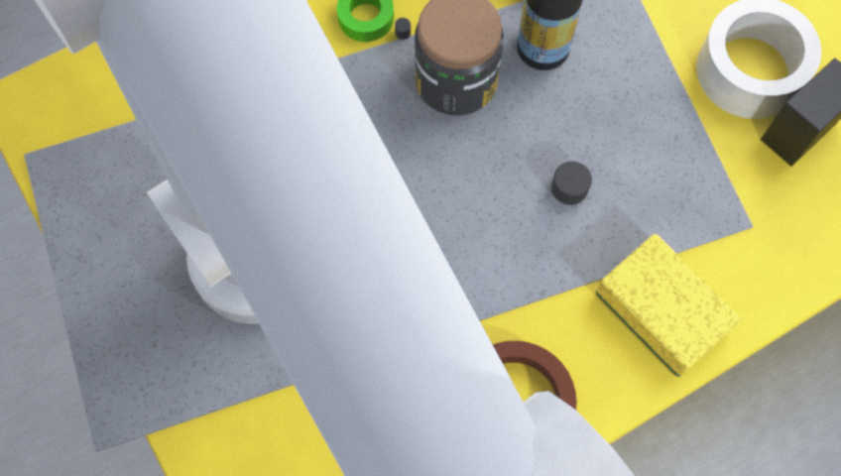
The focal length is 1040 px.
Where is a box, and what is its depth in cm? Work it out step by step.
Location: (806, 115)
Edges: (794, 94), (828, 130)
Size in pixels = √((828 − 794)² + (130 − 94)²) = 50 px
True size ≈ 4.4 cm
Depth = focal length × true size ÷ size in pixels = 1040 × 4.4 ÷ 50 = 91.5 cm
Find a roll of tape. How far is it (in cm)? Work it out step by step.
Location: (365, 27)
Edges: (338, 20), (393, 20)
Size in pixels = 393 − 338 = 55 px
True size ≈ 5.4 cm
Depth = focal length × true size ÷ size in pixels = 1040 × 5.4 ÷ 55 = 102.1 cm
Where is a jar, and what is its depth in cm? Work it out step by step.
Location: (457, 55)
Edges: (415, 58), (501, 58)
Size in pixels = 501 − 415 = 86 px
True size ≈ 7.8 cm
Depth = focal length × true size ÷ size in pixels = 1040 × 7.8 ÷ 86 = 94.3 cm
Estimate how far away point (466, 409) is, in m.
0.34
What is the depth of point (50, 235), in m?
0.97
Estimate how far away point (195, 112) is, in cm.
32.8
